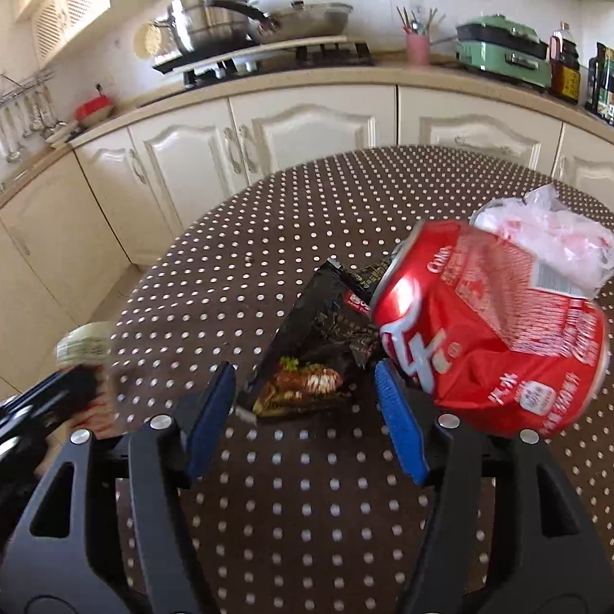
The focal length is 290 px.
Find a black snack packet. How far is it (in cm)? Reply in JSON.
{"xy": [325, 344], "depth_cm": 13.3}
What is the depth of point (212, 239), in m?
0.229
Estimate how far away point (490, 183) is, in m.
0.250
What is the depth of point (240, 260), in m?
0.208
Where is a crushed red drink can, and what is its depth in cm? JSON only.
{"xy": [506, 344], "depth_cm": 9.1}
